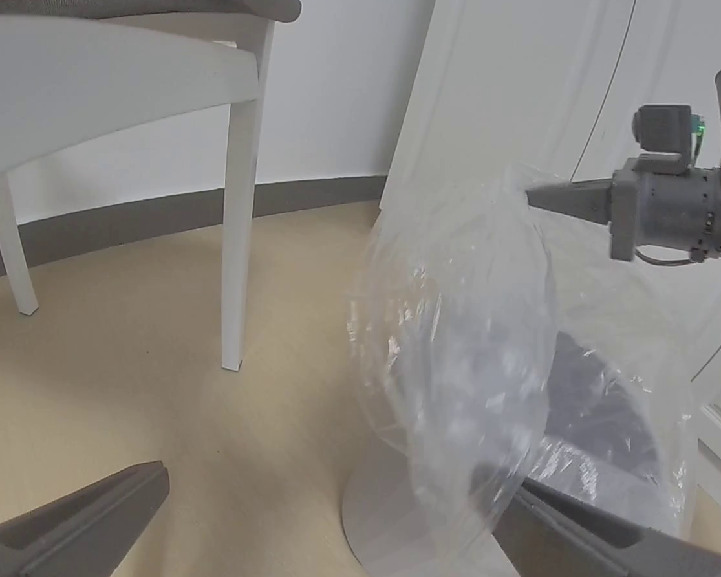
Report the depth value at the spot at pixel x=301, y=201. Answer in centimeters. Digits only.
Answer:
93
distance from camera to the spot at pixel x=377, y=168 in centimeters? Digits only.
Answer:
110
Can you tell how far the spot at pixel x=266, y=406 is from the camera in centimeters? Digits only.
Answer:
41
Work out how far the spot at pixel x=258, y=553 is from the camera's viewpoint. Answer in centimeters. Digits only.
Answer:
26
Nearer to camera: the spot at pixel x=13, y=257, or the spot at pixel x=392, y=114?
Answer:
spot at pixel x=13, y=257
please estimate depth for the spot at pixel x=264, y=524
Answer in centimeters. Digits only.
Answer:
29
